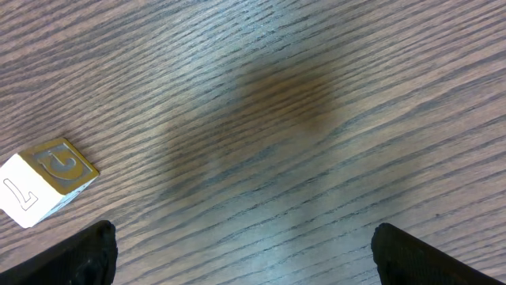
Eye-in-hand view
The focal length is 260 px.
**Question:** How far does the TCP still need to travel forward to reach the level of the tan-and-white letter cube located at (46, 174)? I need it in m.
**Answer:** Roughly 0.03m ahead of the tips.

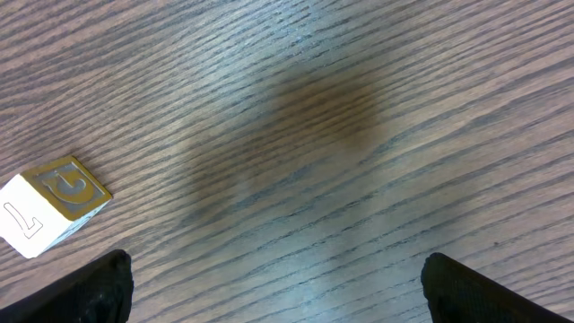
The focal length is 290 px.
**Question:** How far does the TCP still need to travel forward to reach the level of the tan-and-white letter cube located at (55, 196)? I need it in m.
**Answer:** Roughly 0.03m ahead of the tips.

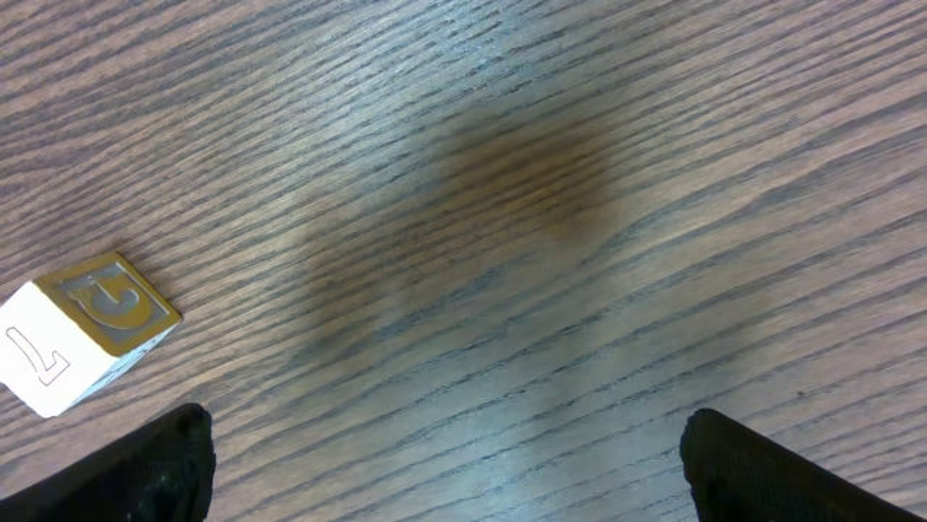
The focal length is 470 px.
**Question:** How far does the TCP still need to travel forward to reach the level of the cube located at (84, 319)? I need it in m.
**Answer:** Roughly 0.04m ahead of the tips.

